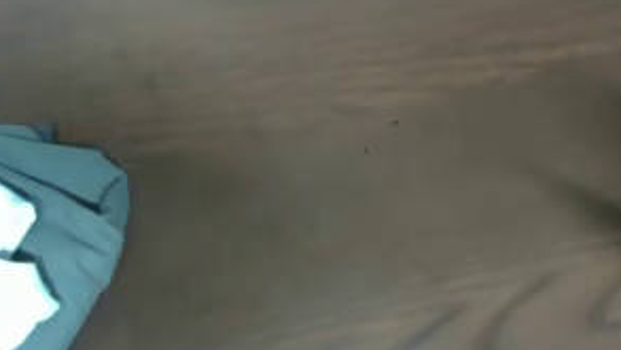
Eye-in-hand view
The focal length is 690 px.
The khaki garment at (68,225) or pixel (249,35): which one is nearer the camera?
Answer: Closer: the khaki garment at (68,225)
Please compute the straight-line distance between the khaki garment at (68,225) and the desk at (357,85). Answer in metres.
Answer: Straight line: 0.274 m.
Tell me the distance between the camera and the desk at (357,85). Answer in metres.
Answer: Around 0.608 m.
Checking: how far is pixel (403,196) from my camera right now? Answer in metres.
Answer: Roughly 0.569 m from the viewpoint.
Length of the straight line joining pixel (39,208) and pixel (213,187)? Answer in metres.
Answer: It comes to 0.139 m.
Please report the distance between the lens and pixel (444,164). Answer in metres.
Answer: About 0.586 m from the camera.
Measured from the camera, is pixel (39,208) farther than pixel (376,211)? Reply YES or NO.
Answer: NO
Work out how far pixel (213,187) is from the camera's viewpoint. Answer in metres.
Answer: Its depth is about 0.554 m.
